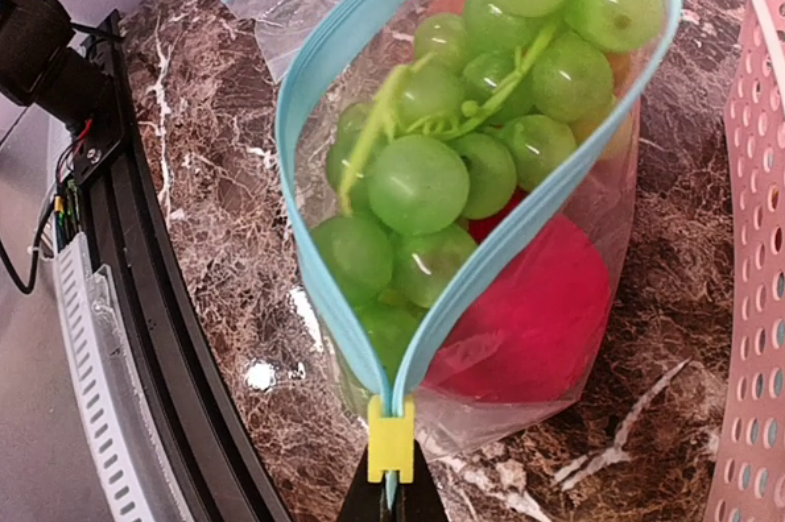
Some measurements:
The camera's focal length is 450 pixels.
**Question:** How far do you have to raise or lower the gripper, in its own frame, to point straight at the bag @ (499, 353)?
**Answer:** 1.4 centimeters up.

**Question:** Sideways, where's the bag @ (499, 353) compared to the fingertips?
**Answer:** 2.6 centimeters right.

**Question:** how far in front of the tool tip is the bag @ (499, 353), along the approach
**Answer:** About 2.1 centimeters.

